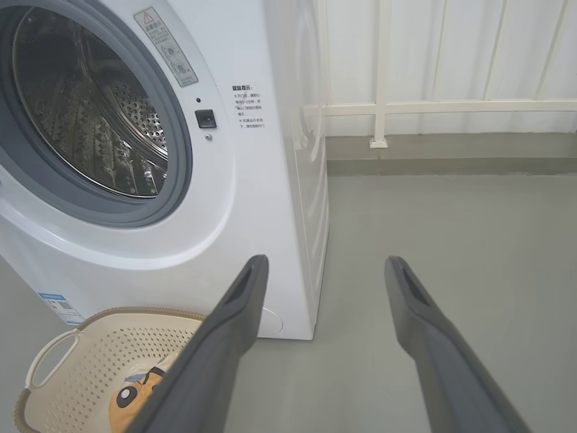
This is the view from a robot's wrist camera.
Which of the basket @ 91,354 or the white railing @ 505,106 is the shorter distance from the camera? Going with the basket.
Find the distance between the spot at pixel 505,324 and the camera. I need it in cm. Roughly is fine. 56 cm, roughly.
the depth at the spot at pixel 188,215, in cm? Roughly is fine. I'd say 47 cm.
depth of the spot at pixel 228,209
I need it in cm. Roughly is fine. Roughly 43 cm from the viewpoint.
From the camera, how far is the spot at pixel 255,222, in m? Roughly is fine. Depth: 0.43 m.
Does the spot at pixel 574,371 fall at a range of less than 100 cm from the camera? Yes.
